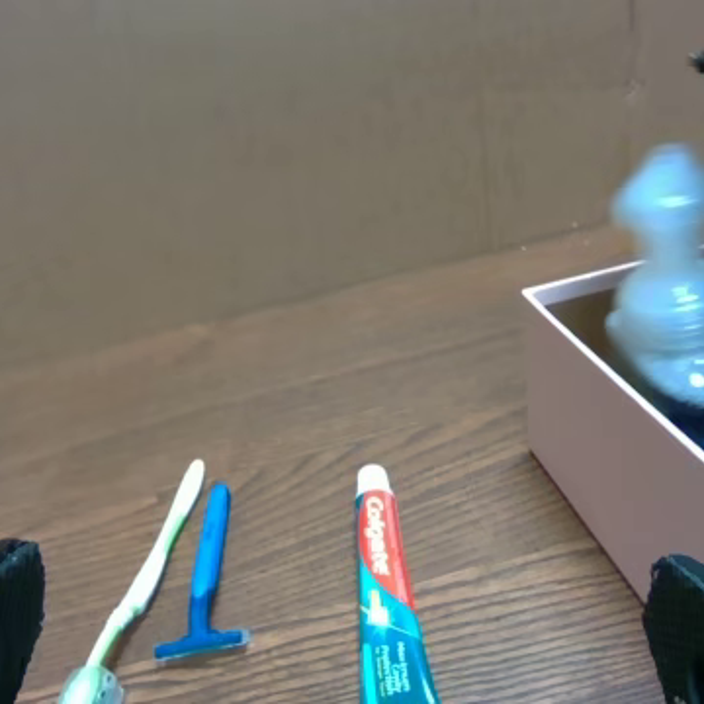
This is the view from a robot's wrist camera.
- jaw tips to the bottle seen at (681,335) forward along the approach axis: 163 mm
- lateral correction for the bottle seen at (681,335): Right
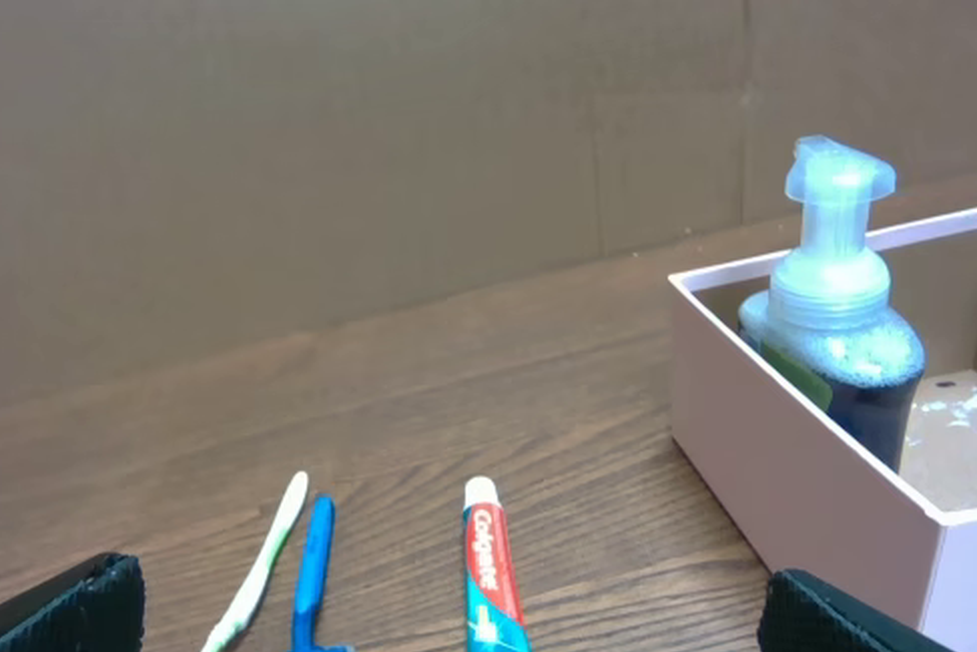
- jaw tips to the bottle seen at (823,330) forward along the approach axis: 163 mm
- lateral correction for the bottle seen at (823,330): Right
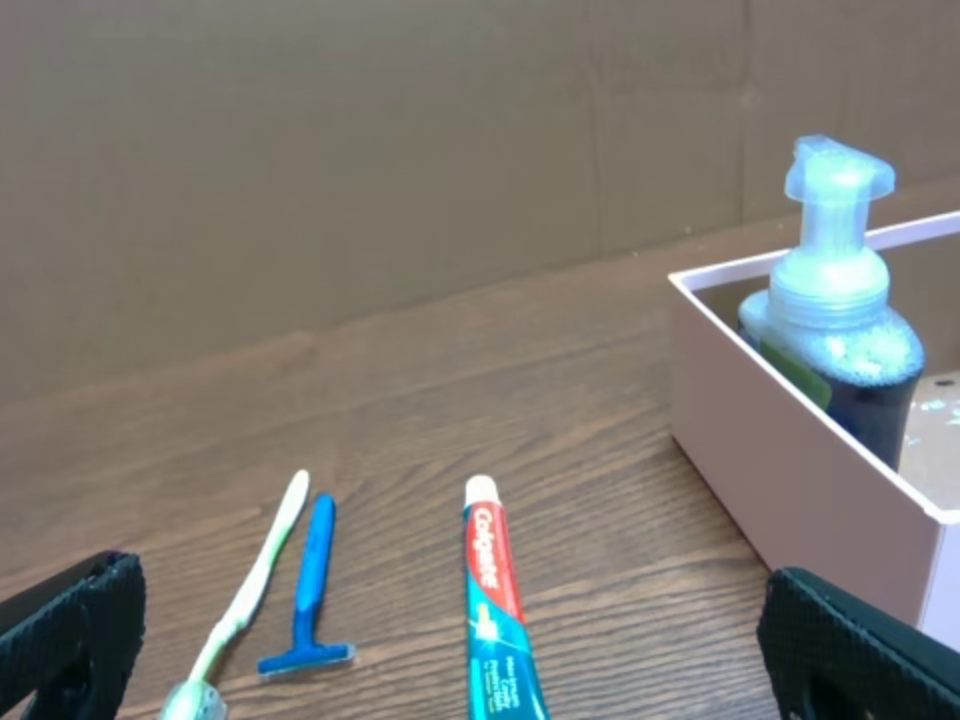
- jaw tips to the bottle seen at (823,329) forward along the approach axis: 163 mm
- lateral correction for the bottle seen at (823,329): Right
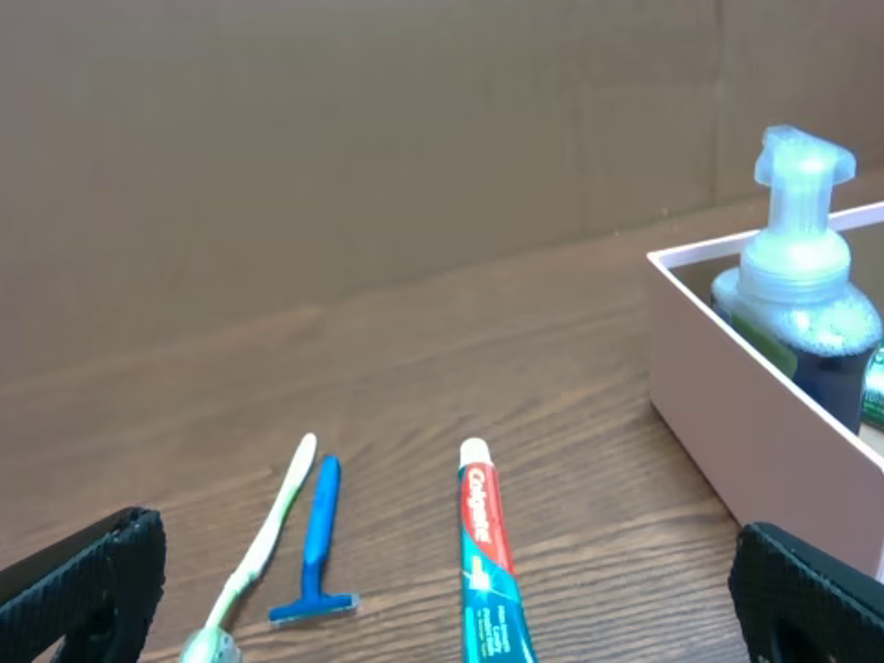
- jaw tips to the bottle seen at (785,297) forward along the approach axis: 165 mm
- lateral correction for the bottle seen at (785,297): Right
